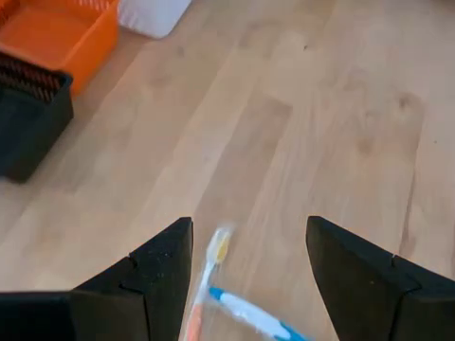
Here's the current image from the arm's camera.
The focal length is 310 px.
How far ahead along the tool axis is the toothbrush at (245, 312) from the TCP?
92 mm or so.
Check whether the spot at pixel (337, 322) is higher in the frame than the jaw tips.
No.
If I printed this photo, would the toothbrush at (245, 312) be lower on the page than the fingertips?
Yes.
